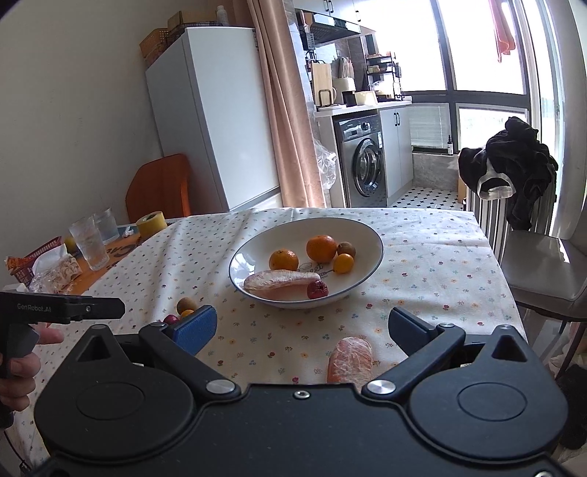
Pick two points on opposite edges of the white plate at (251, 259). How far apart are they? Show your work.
Real size ~ 20.0 cm
Edges: (230, 279), (383, 248)
Apparent size = sqrt((383 - 230)**2 + (279 - 248)**2) = 156 px
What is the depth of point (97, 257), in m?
0.536
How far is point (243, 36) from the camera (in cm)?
101.2
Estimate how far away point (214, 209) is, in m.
1.238
